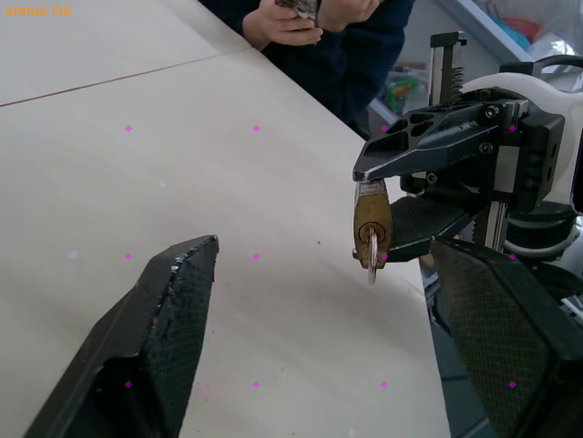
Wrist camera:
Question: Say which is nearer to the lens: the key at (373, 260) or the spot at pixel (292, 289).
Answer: the key at (373, 260)

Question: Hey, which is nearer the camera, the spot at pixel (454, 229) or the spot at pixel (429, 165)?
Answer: the spot at pixel (429, 165)

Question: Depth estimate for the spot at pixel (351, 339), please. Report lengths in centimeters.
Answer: 26.9cm

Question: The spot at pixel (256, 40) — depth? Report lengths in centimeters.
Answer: 67.0cm

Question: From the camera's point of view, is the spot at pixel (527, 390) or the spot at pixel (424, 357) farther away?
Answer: the spot at pixel (424, 357)

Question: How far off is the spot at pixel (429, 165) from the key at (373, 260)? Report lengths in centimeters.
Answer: 3.7cm

